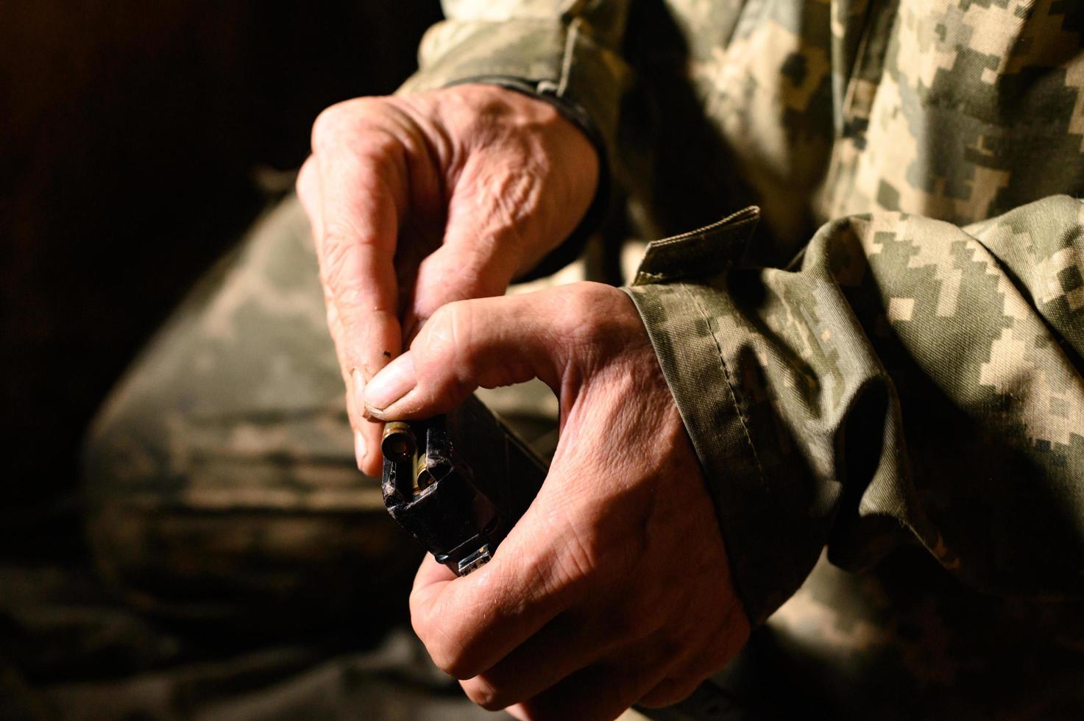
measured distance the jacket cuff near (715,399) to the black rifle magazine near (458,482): 3.4 in.
